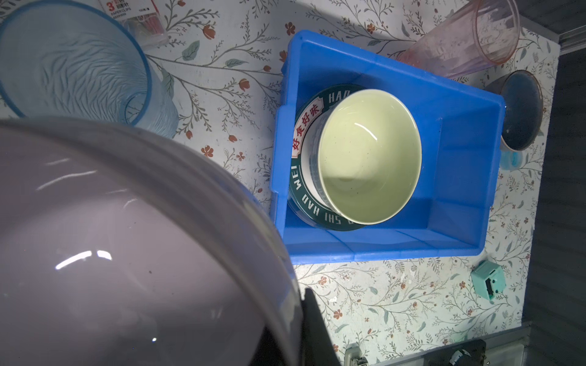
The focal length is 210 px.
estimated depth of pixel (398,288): 42.4 cm
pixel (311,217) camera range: 29.1 cm
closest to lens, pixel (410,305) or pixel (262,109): Pixel (262,109)
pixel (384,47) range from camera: 36.3 cm
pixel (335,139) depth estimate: 30.0 cm
